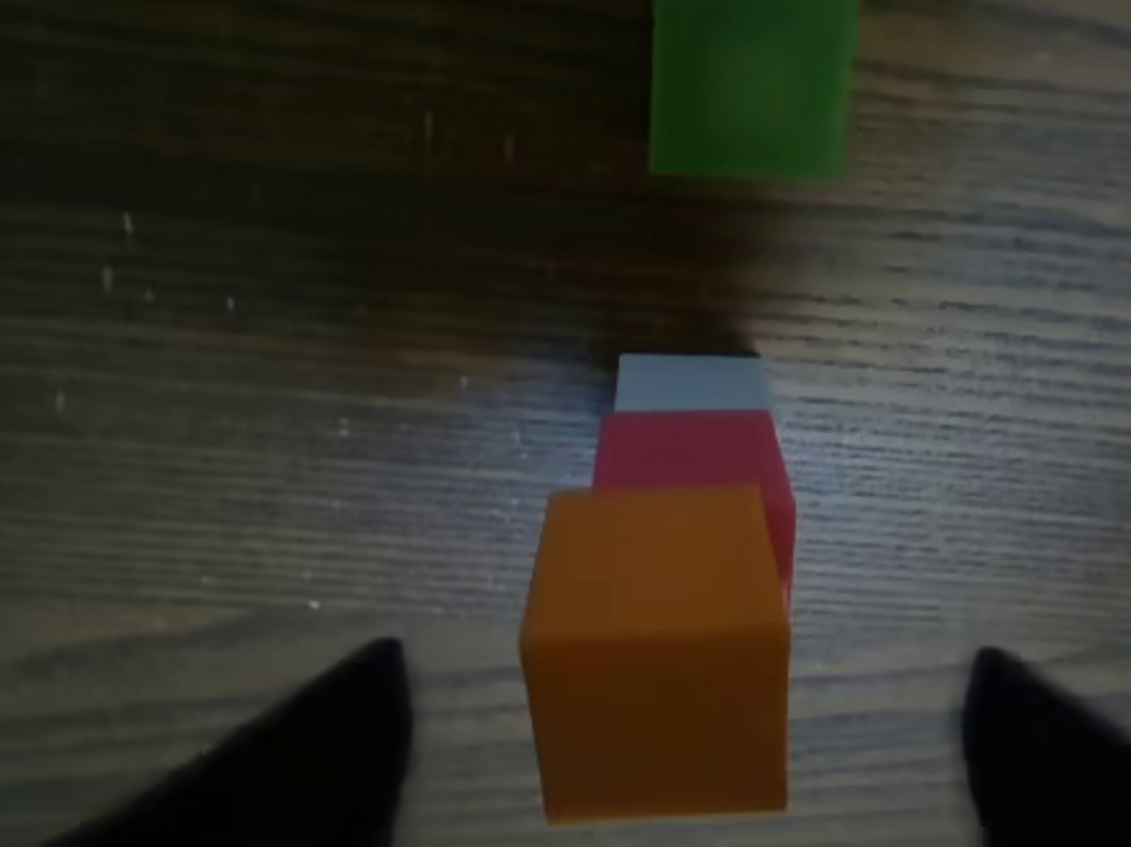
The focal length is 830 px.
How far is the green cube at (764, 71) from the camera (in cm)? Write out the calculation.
Actual span ≈ 2.6 cm
Edge pixels: (654, 66), (851, 75)
Apparent span = √((851 − 654)² + (75 − 66)²) = 197 px
Depth = focal length × actual span / apparent span = 830 × 2.6 / 197 = 11.0 cm
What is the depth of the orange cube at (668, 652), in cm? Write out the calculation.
Actual span ≈ 2.5 cm
Edge pixels: (523, 658), (787, 648)
Apparent span = √((787 − 523)² + (658 − 648)²) = 264 px
Depth = focal length × actual span / apparent span = 830 × 2.5 / 264 = 7.9 cm
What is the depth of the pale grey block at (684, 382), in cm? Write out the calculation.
Actual span ≈ 2.6 cm
Edge pixels: (617, 382), (766, 382)
Apparent span = 766 − 617 = 149 px
Depth = focal length × actual span / apparent span = 830 × 2.6 / 149 = 14.5 cm
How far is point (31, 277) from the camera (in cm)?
13.9
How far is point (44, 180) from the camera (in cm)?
13.3
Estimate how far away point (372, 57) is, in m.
0.128
